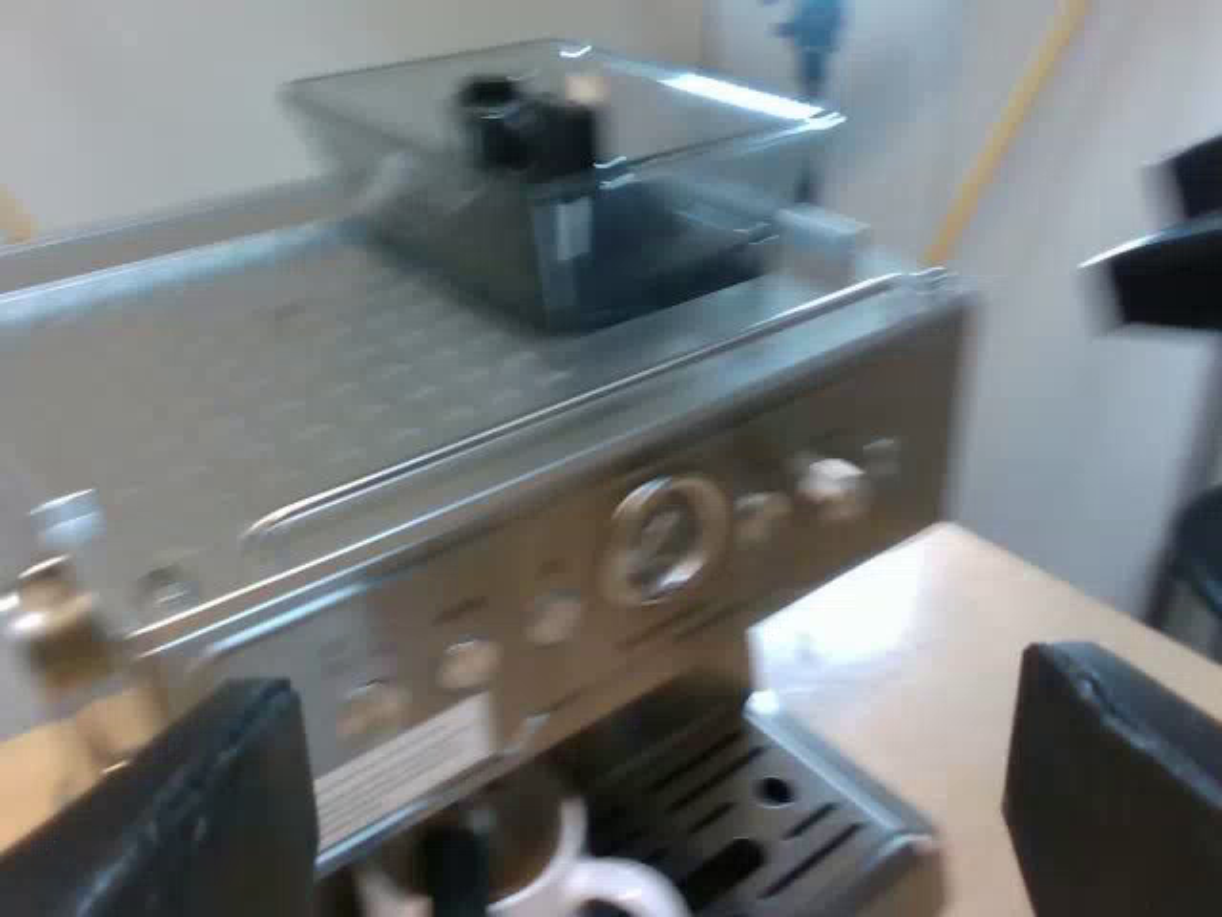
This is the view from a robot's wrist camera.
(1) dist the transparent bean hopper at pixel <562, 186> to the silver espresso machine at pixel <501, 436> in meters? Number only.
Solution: 0.087
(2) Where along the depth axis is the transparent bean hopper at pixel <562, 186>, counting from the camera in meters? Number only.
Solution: 0.349
